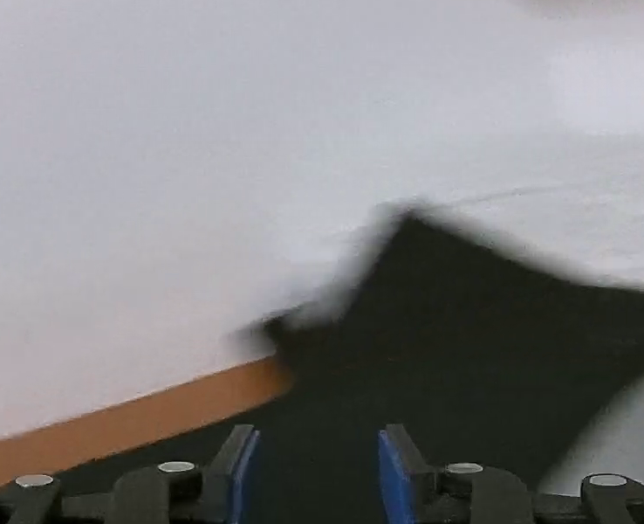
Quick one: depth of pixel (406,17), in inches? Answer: About 18.9 in
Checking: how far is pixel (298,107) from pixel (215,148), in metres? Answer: About 0.067 m
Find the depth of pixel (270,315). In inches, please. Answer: About 18.3 in
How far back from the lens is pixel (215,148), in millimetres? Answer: About 436 mm
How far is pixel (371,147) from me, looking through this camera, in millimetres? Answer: About 484 mm
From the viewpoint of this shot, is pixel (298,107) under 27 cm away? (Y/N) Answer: N
